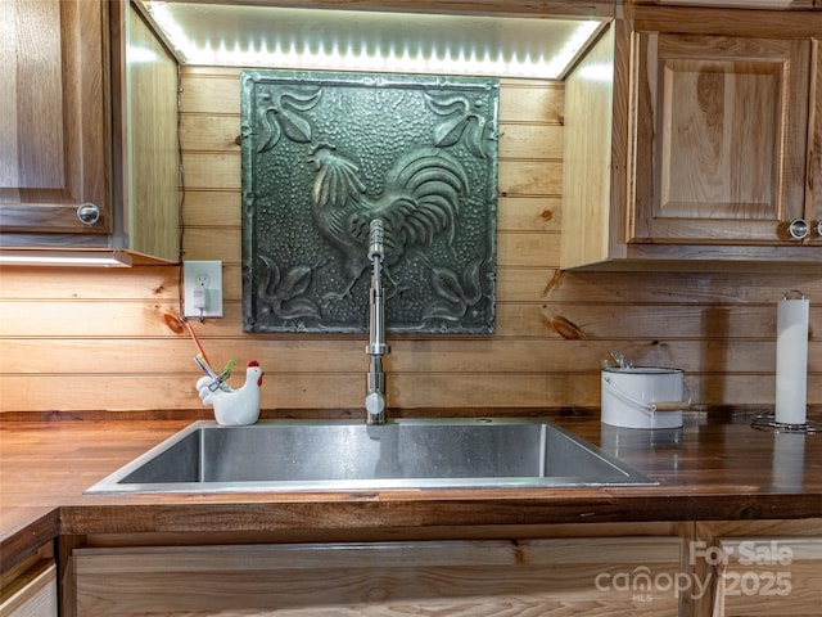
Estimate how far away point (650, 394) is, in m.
1.17
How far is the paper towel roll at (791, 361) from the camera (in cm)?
119.2
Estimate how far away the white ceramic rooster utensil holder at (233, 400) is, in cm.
119.2
